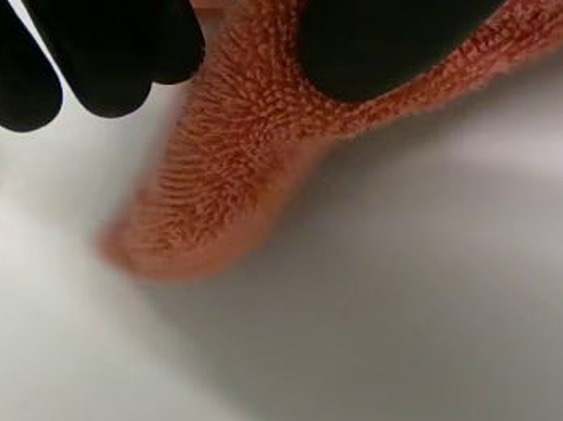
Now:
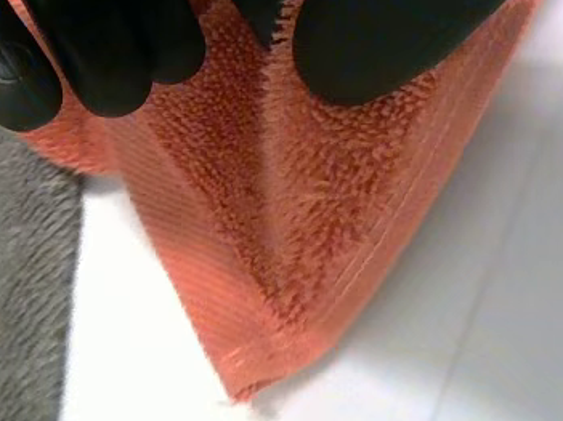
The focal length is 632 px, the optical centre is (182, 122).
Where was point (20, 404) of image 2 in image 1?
out of view
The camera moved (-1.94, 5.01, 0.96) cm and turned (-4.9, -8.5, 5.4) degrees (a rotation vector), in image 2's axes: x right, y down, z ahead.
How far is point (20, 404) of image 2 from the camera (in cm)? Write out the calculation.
In image 1: out of view, so can't triangulate
Estimated depth ≈ 17.2 cm
